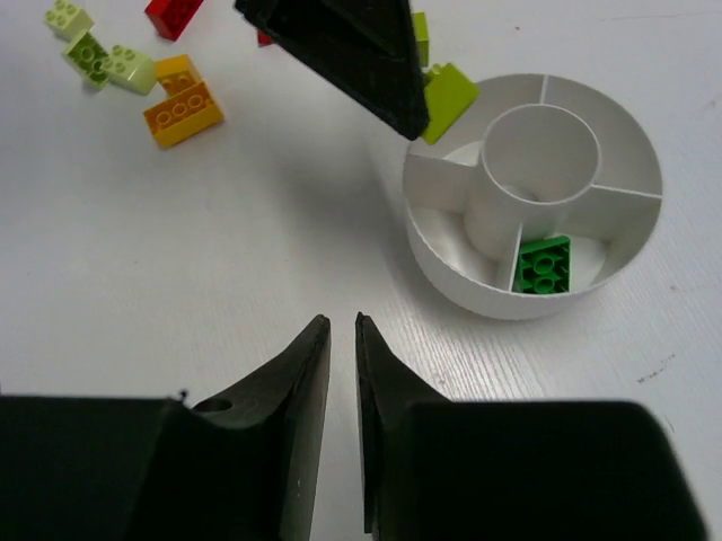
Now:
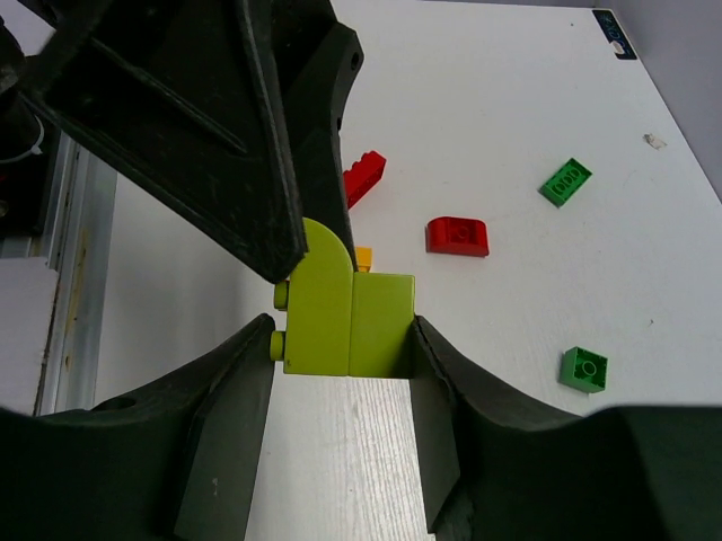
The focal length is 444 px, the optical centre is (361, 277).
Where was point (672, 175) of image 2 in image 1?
out of view
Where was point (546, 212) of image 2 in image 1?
out of view
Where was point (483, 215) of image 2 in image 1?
out of view
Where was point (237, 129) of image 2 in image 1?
moved
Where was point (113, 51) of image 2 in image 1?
moved
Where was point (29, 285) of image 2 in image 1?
out of view
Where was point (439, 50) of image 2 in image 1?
out of view
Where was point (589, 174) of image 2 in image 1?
out of view
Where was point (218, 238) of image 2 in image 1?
moved
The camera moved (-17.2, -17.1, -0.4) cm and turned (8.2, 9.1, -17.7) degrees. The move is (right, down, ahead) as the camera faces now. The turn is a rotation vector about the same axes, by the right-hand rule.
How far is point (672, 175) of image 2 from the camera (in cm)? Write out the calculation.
In image 1: out of view, so can't triangulate
Estimated depth ≈ 55.3 cm
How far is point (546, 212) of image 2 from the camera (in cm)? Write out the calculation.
In image 1: out of view, so can't triangulate
Estimated depth ≈ 49.8 cm
